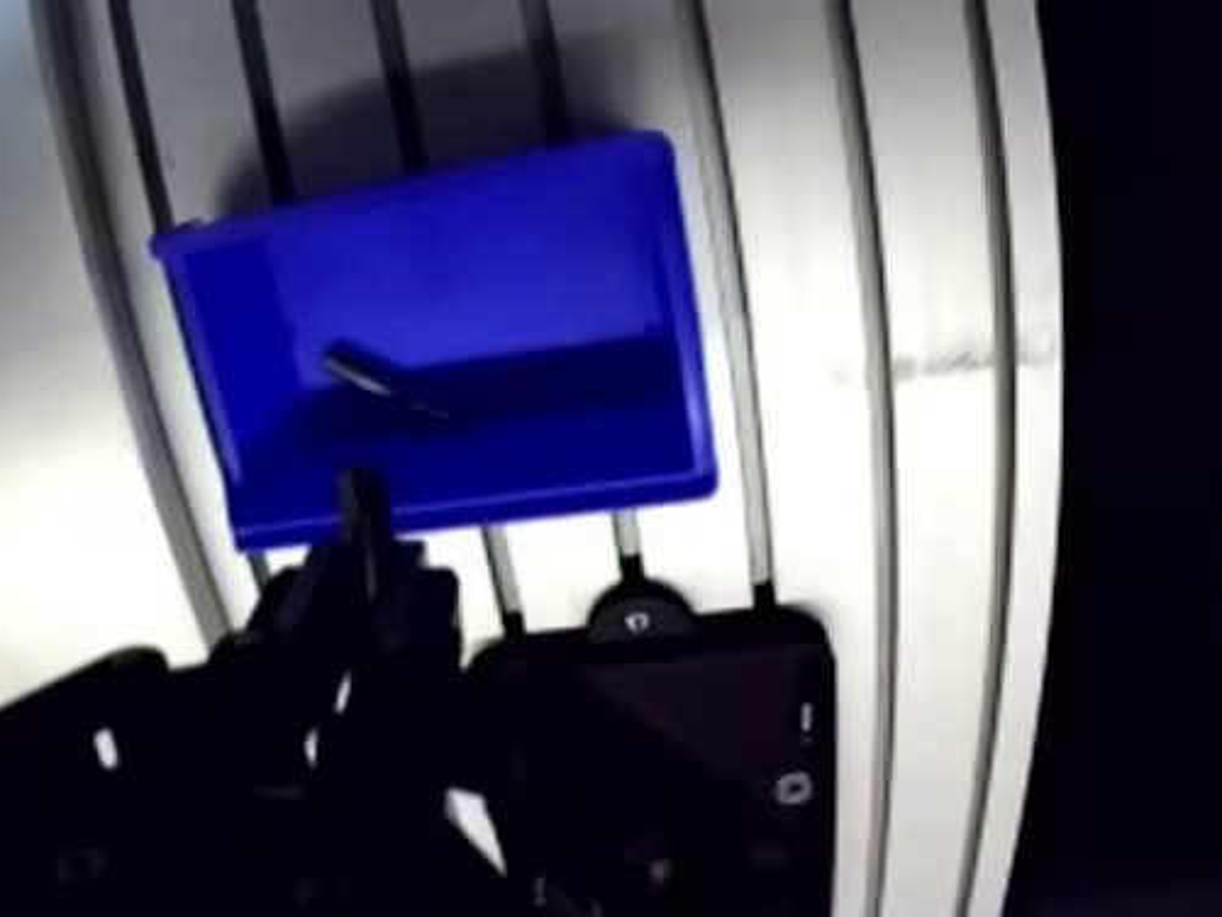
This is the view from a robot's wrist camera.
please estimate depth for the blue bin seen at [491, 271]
31.4 cm
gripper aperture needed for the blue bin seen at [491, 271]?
10.1 cm
